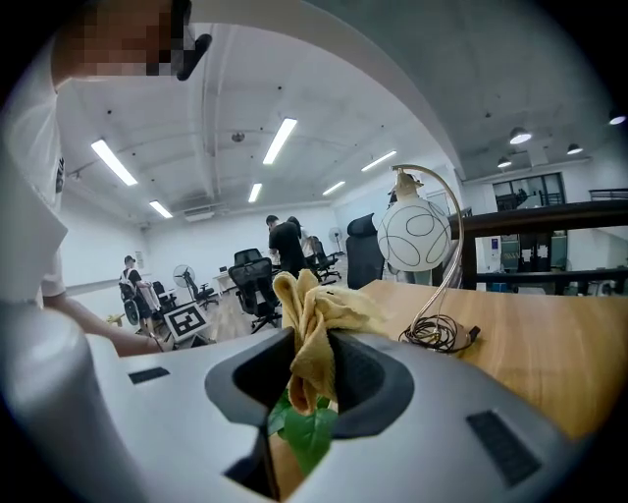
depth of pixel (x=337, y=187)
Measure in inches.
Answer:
approximately 221.9 in
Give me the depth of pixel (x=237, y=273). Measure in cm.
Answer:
approximately 158.3 cm
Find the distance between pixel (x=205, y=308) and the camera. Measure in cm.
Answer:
approximately 342.0 cm
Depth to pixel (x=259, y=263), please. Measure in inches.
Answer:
approximately 65.5 in
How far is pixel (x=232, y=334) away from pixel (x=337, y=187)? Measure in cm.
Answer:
approximately 584.1 cm
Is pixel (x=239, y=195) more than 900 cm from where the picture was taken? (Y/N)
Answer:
N
